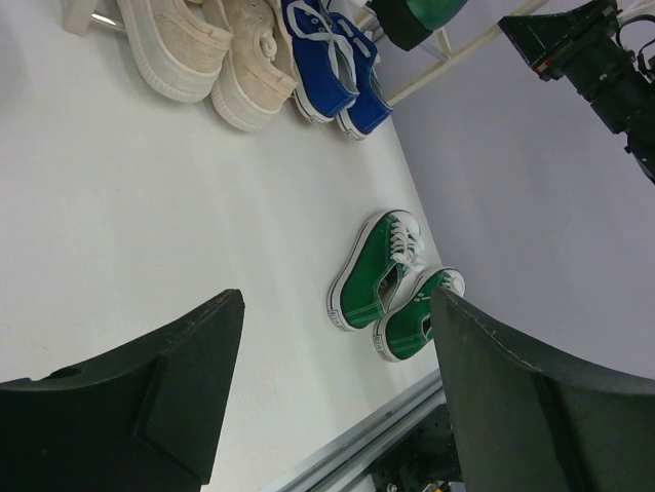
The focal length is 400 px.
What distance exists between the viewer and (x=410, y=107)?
83.8 centimetres

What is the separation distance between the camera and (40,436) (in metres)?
0.053

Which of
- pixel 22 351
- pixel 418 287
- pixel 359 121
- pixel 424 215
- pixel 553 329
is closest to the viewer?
pixel 22 351

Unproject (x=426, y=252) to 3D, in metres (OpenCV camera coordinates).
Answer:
(0.187, 0.012, 0.756)

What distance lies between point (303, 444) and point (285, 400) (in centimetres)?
5.1

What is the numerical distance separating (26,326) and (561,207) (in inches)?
29.03

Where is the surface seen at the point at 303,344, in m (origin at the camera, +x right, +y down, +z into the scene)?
(-0.028, 0.117, 0.476)

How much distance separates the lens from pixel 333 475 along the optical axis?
1.462 feet

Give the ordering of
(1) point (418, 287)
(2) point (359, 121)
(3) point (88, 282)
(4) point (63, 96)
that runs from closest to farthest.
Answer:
(3) point (88, 282) < (4) point (63, 96) < (2) point (359, 121) < (1) point (418, 287)

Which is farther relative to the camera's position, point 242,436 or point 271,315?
point 271,315

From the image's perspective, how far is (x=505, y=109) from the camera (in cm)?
71.6

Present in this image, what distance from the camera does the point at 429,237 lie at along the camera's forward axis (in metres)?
0.787

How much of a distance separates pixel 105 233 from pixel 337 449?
34.0 centimetres

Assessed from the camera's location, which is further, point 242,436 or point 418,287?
point 418,287

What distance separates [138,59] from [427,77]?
0.407 m

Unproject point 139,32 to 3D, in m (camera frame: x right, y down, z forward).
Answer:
(-0.187, -0.212, 0.396)

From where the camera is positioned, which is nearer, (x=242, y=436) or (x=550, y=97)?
(x=242, y=436)

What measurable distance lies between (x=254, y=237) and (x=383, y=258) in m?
0.183

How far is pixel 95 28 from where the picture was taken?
419mm

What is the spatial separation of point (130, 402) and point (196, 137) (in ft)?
1.435

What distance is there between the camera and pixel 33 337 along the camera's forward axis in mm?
300

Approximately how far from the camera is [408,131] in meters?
0.846

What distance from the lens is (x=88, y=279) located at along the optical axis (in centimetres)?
33.9
